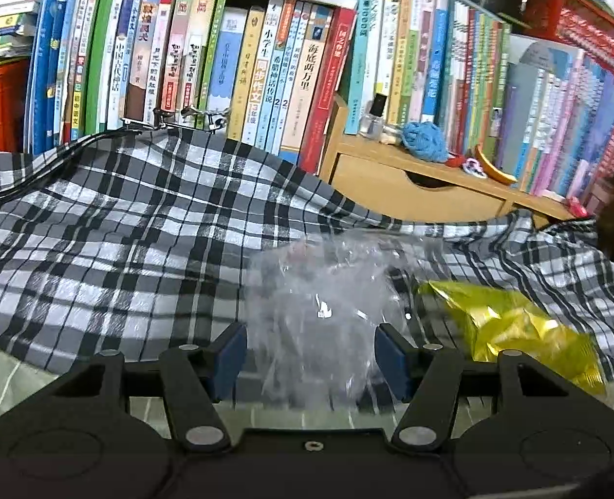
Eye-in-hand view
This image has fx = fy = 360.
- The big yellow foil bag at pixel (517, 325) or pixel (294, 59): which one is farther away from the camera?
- My answer is pixel (294, 59).
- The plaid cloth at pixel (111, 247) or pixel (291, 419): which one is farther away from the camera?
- My answer is the plaid cloth at pixel (111, 247).
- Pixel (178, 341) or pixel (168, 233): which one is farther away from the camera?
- My answer is pixel (168, 233).
